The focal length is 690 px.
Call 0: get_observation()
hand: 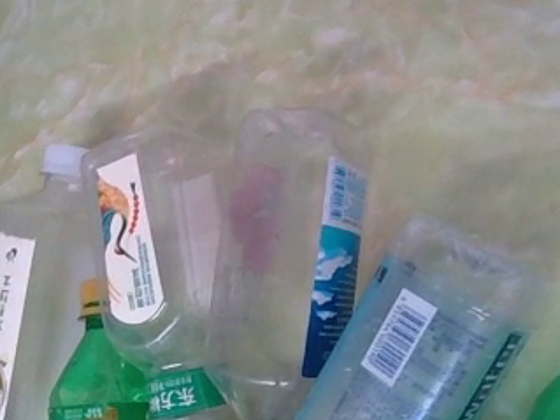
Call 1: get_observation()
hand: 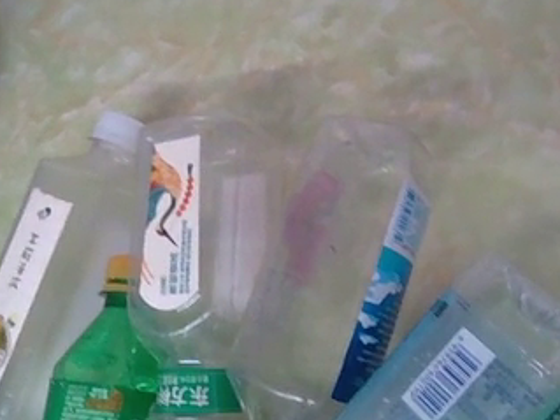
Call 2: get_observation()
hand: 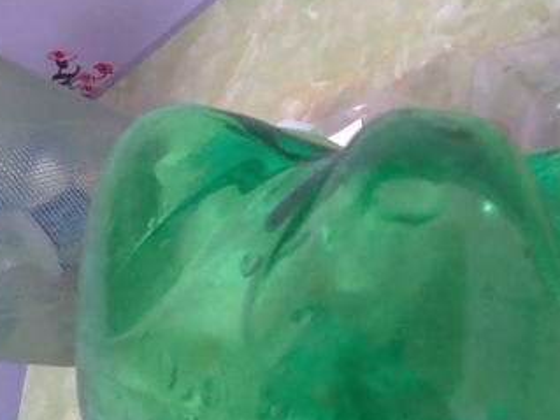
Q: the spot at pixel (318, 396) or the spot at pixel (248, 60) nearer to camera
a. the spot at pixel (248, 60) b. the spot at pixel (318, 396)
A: b
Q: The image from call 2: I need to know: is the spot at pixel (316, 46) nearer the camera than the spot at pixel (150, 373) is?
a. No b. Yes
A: a
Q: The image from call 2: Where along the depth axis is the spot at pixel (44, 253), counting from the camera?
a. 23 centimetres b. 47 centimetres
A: b
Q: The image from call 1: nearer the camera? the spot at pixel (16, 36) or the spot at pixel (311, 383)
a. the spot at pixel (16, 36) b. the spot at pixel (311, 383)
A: b
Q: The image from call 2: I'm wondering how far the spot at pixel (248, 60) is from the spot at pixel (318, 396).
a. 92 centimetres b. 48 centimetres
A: b
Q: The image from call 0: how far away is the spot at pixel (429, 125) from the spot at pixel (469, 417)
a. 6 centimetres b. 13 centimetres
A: b
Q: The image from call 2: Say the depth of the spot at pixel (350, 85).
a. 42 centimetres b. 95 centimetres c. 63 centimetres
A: a
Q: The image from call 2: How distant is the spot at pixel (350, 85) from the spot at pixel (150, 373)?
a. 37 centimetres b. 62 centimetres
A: a
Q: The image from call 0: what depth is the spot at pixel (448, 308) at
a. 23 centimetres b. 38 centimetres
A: a
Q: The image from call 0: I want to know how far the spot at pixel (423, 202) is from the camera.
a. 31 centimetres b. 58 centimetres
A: a
